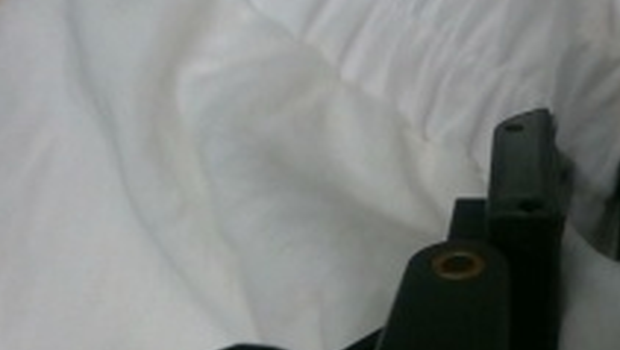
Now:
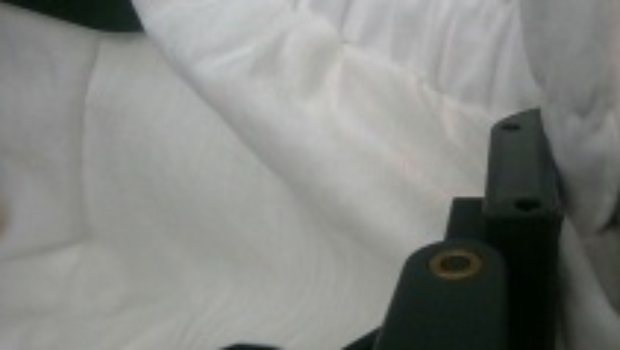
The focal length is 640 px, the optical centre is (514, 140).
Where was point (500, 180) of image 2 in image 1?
on the gripper
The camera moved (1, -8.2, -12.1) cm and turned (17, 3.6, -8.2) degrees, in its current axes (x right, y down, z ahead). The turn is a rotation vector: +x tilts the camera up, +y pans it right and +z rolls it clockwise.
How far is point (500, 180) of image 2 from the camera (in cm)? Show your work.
In image 1: it moves with the camera, so can't triangulate
Estimated depth ~ 8.9 cm
